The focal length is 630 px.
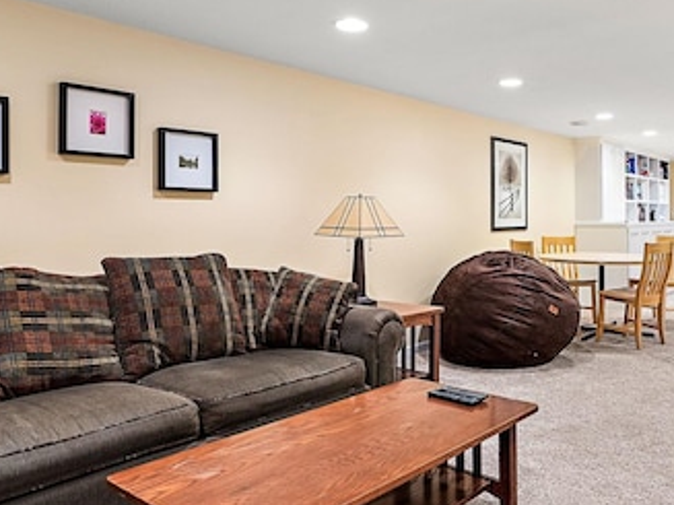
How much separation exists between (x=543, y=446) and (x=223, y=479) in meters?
1.81

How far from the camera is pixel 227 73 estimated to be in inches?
160

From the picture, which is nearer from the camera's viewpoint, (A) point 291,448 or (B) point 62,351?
(A) point 291,448

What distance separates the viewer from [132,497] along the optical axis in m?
1.82

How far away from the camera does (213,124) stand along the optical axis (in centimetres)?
400

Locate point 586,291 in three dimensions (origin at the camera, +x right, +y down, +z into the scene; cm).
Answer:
(312, 49, 754)

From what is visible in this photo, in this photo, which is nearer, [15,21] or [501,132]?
[15,21]

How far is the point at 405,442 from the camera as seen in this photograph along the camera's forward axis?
2.09 metres

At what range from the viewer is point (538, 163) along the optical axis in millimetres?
6999

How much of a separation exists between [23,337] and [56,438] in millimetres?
664

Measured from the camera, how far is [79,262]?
3499 millimetres

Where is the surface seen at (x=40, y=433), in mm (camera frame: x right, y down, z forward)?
(-928, 580, 2284)

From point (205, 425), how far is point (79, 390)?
0.49 meters

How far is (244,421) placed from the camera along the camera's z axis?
2.81 meters

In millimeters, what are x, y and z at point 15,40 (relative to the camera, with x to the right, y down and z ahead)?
(-1463, -1001, 3253)

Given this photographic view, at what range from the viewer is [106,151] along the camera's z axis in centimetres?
354

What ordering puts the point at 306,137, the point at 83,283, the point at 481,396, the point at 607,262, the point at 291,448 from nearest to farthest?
1. the point at 291,448
2. the point at 481,396
3. the point at 83,283
4. the point at 306,137
5. the point at 607,262

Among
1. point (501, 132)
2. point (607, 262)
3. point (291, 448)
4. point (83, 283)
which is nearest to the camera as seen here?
point (291, 448)

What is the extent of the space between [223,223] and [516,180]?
12.1 feet

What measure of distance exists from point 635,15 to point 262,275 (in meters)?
2.47

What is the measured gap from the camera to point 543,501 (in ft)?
8.10

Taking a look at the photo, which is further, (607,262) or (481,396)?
(607,262)

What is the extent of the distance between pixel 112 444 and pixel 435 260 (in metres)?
3.69
